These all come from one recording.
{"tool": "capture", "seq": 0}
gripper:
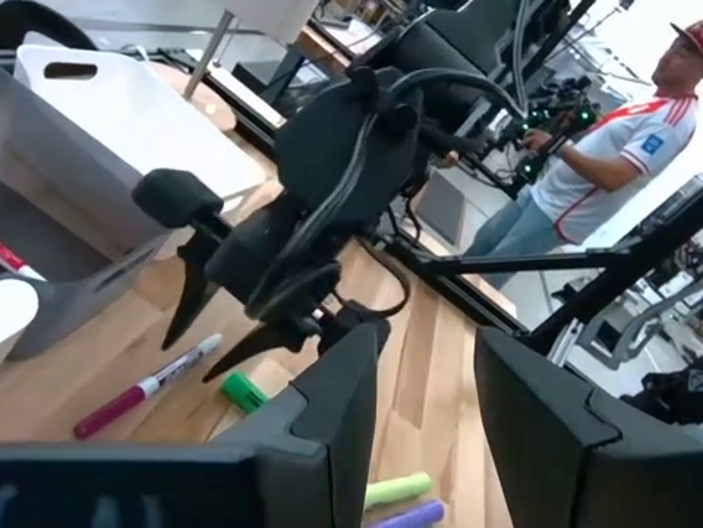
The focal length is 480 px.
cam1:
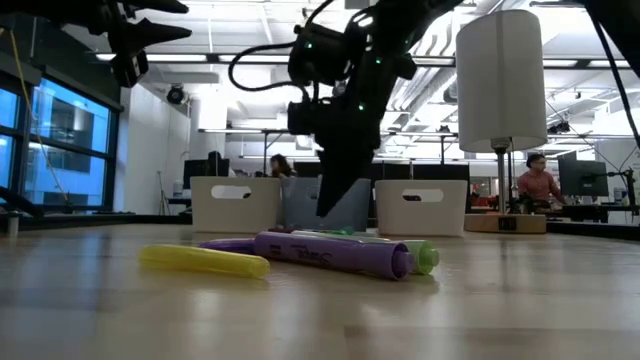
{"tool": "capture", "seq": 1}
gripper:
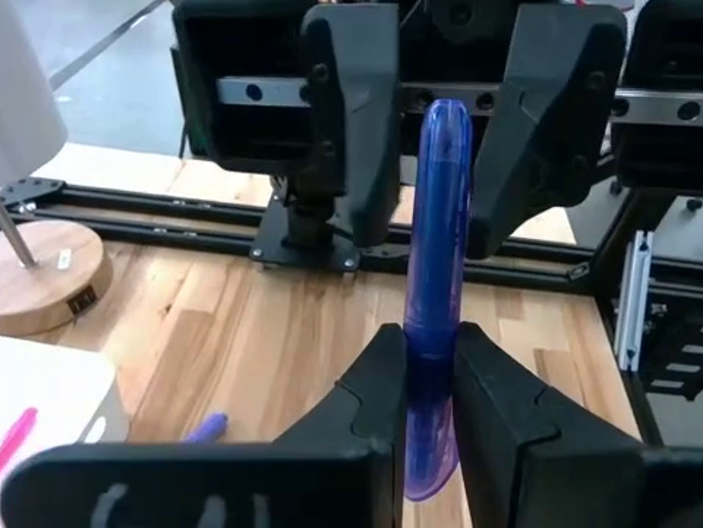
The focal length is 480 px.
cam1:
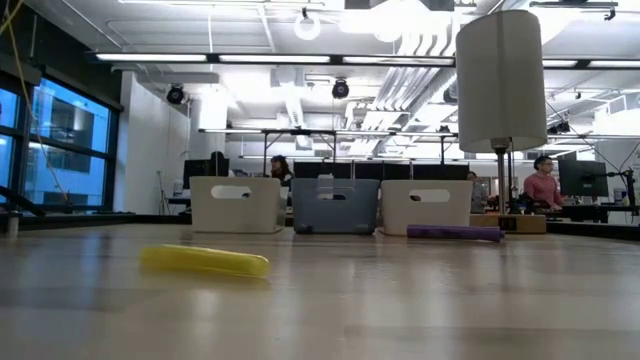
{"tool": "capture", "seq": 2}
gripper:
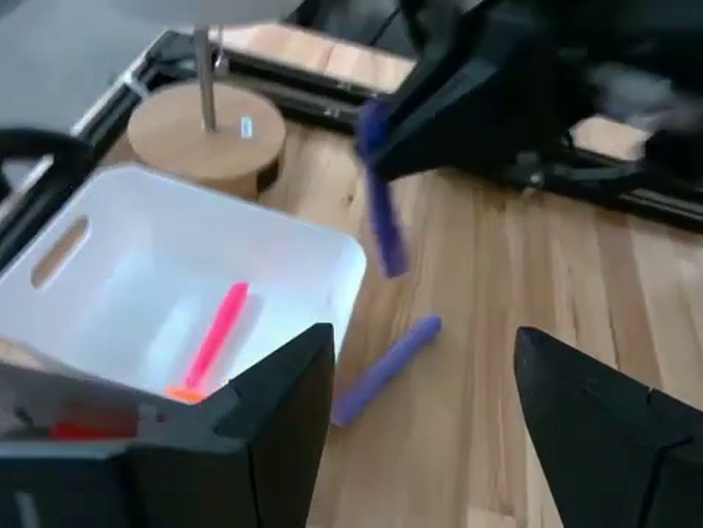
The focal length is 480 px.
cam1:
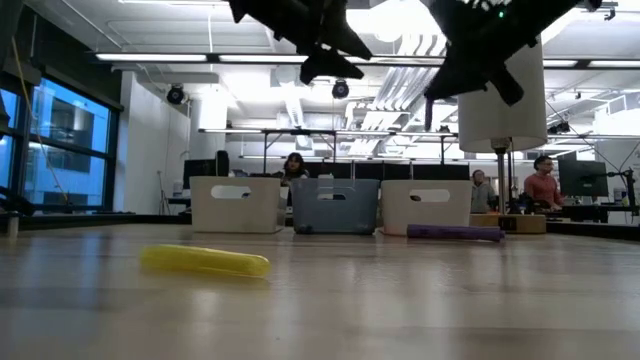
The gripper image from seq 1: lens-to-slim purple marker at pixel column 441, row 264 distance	0.094 m
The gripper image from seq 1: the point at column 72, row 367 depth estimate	0.399 m
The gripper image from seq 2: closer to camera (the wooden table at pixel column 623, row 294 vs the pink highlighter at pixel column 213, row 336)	the pink highlighter
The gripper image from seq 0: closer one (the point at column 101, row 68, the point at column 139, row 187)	the point at column 139, row 187
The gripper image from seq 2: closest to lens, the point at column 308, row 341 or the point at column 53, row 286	the point at column 308, row 341
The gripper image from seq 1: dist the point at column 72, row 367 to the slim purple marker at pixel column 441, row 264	0.398 m
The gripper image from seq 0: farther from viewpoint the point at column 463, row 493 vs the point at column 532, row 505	the point at column 463, row 493
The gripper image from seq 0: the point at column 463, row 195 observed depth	3.904 m
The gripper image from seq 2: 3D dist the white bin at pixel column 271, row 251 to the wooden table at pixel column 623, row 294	0.349 m
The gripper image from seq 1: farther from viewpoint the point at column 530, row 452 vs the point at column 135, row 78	the point at column 135, row 78
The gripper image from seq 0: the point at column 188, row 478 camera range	0.035 m
